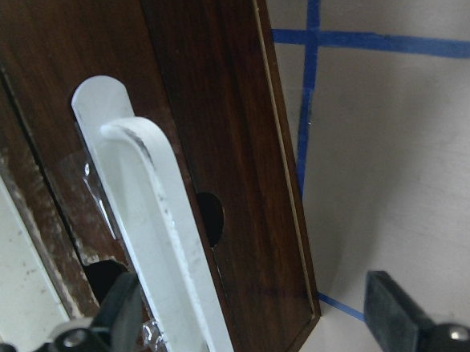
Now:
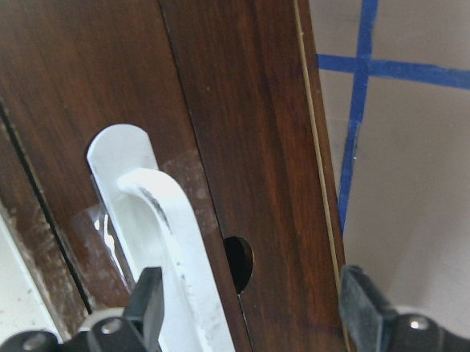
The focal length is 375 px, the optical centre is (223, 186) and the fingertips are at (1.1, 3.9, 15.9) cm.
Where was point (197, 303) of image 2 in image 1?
[179, 236]
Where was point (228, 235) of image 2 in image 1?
[200, 190]
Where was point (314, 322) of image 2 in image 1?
[280, 278]
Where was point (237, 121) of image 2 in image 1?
[204, 84]
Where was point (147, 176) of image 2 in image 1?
[130, 120]
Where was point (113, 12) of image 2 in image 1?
out of view
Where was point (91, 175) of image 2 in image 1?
[76, 122]
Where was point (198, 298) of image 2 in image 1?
[180, 232]
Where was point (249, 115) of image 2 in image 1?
[214, 80]
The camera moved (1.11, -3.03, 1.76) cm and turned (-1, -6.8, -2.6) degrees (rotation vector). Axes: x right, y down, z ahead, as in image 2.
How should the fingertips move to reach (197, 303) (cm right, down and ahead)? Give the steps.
Match in image 1: (179, 236)
Lens distortion: small
With the camera's turn undone = (179, 236) rotated by (1, 6.8, 2.6) degrees = (222, 228)
Disparity in y = 228 - 303 = -75 px
Pixels from centre = 228 - 186 = 42 px
Depth = (focal length * move down - pixels from centre * move ahead) / disparity = (375 * (-3.03) - 42 * 1.76) / (-75) = (-1136.25 - 73.92) / (-75) = -1210.17 / (-75) = 16.1 cm
Right of the camera = (x - centre x) * depth / focal length = (197 - 223) * 16.1 / 375 = -1.1 cm
Down from the camera = (y - centre y) * depth / focal length = (303 - 186) * 16.1 / 375 = 5.0 cm
Offset = (right, down, depth) - fingertips = (-1.1, 5.0, 16.1) - (1.1, 3.9, 15.9) = (-2.2, 1.1, 0.2) cm
Between the fingers? maybe
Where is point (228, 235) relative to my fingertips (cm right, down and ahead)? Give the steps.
Match in image 1: (200, 190)
Lens distortion: small
With the camera's turn undone = (200, 190) rotated by (1, 6.8, 2.6) degrees = (245, 183)
Disparity in y = 183 - 235 = -52 px
Pixels from centre = 183 - 186 = -3 px
Depth = (focal length * move down - pixels from centre * move ahead) / disparity = (375 * (-3.03) - (-3) * 1.76) / (-52) = (-1136.25 - (-5.28)) / (-52) = -1130.97 / (-52) = 21.7 cm
Right of the camera = (x - centre x) * depth / focal length = (228 - 223) * 21.7 / 375 = 0.3 cm
Down from the camera = (y - centre y) * depth / focal length = (235 - 186) * 21.7 / 375 = 2.8 cm
Offset = (right, down, depth) - fingertips = (0.3, 2.8, 21.7) - (1.1, 3.9, 15.9) = (-0.8, -1.1, 5.8) cm
Between the fingers? no
